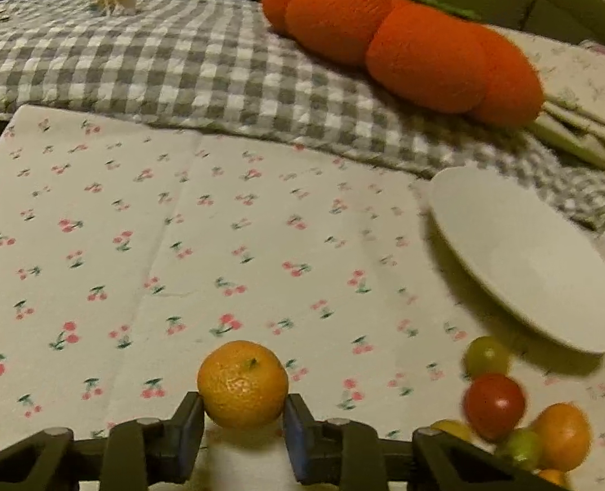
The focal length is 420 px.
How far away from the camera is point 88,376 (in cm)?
17.6

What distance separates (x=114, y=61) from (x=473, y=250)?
365 millimetres

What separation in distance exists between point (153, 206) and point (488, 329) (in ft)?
0.828

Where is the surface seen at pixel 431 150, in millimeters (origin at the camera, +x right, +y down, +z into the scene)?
(132, -99, 410)

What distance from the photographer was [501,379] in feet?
0.691

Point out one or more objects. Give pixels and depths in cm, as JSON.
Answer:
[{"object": "small orange mandarin", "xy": [242, 392], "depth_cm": 13.5}]

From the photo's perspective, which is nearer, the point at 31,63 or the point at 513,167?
the point at 31,63

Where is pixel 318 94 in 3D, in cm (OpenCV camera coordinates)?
(1.9, -14.8, 39.3)

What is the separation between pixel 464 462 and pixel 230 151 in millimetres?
326

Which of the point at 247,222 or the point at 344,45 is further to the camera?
the point at 344,45

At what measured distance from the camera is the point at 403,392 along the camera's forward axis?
218mm

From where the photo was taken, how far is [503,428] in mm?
198

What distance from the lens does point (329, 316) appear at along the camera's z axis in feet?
0.811

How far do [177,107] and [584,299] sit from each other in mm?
407

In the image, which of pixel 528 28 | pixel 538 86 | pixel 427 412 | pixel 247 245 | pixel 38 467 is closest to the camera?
pixel 38 467

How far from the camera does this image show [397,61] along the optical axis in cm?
37.1

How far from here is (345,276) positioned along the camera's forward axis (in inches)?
10.74

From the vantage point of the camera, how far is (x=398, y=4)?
39.4 cm
